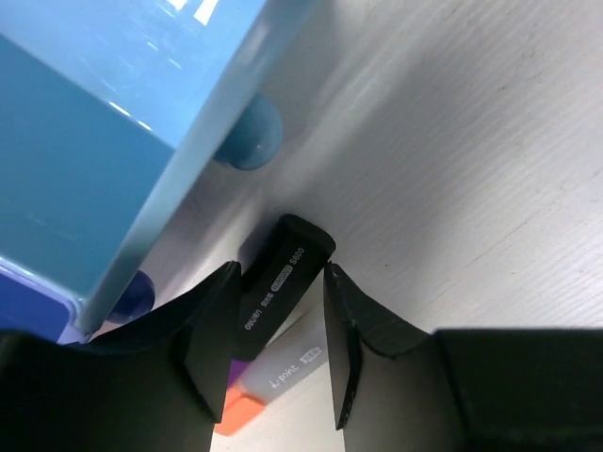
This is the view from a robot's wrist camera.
- How do the black marker at column 296, row 251 and the orange-capped marker at column 283, row 376 compare, which is closer to the camera?
= black marker
- Does the table at column 490, row 169 lie farther from the camera than the point at column 76, row 257?
= yes
- Which has more distance from the camera: the light blue bin at column 104, row 142 or the point at column 22, row 256?
= light blue bin at column 104, row 142
- How much farther from the camera is the point at column 209, row 220 than the point at column 534, row 34 in m? Number only.
= 0.045
- Does the point at column 317, row 152 or the point at column 21, row 123 sit farther from the camera?
= point at column 317, row 152
- Need depth of the point at column 231, row 162 from the camera. Give it in m. Number only.
= 0.089
